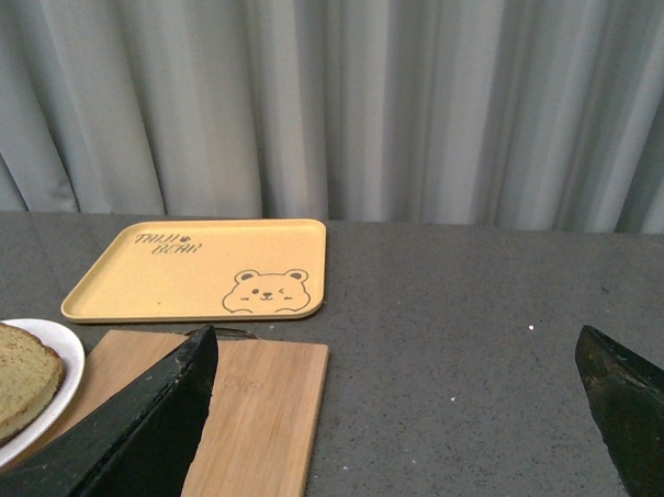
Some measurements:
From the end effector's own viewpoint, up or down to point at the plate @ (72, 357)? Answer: down
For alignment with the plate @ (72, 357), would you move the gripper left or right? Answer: left
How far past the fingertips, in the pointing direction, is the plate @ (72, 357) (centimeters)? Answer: 23.7
